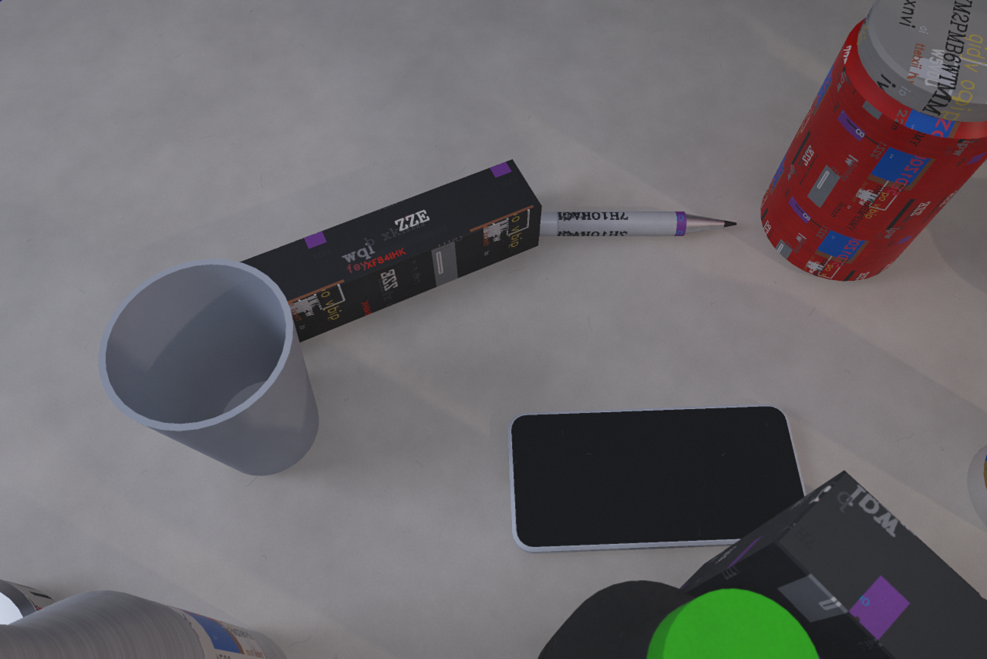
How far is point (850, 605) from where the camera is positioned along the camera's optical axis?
20.1 centimetres

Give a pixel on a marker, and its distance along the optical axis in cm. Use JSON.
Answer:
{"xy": [625, 224], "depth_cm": 44.7}

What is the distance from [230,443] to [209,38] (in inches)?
14.35

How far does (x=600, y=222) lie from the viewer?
0.447m

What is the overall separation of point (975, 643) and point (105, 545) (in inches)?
14.82

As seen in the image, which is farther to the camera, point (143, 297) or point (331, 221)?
point (331, 221)

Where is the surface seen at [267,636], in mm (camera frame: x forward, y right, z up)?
(352, -110, -150)

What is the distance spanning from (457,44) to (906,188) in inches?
12.86

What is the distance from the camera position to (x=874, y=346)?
423mm

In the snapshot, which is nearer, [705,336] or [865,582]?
[865,582]

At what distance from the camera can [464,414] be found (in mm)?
405

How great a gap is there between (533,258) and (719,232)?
120 millimetres

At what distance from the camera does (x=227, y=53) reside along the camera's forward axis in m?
0.536

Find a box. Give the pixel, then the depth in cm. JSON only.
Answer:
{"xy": [404, 248], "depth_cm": 40.5}

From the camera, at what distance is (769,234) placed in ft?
1.472

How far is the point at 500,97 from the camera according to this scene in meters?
0.515

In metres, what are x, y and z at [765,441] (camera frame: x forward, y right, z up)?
(0.388, 0.146, -0.060)

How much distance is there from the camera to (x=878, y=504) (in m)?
0.214

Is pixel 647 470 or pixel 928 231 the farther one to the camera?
pixel 928 231
